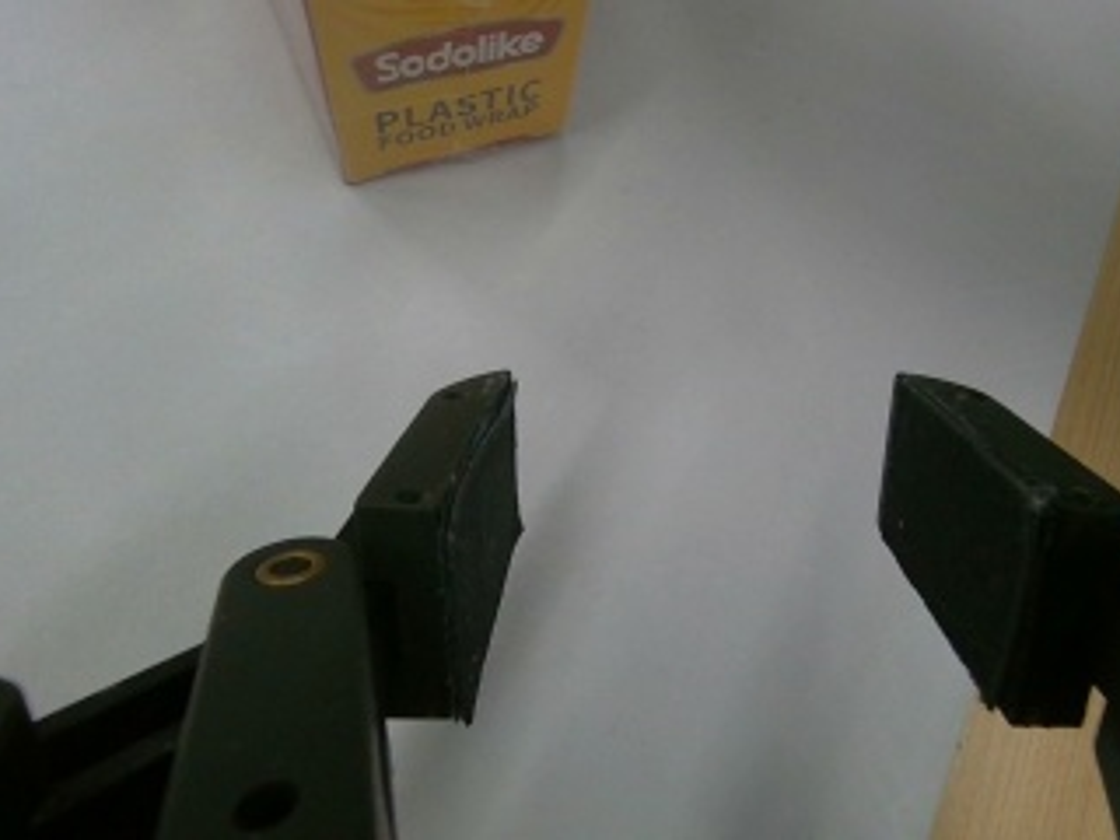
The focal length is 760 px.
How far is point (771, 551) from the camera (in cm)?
16.4
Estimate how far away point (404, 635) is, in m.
0.075
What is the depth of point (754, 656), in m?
0.157
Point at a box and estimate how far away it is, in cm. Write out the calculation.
Position in the image: (439, 75)
Edge pixels: (316, 91), (572, 91)
Apparent size = 572 - 316 = 256 px
Real size ≈ 5.4 cm
Distance = focal length · real size / apparent size = 760 · 5.4 / 256 = 16.0 cm
